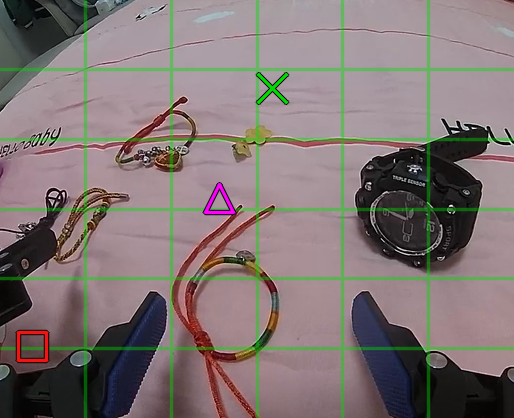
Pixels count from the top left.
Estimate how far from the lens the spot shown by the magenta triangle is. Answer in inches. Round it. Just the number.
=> 8
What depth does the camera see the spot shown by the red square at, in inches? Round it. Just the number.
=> 6
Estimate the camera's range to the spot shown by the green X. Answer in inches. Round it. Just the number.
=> 11
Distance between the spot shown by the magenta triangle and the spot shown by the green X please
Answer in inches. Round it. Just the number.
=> 5
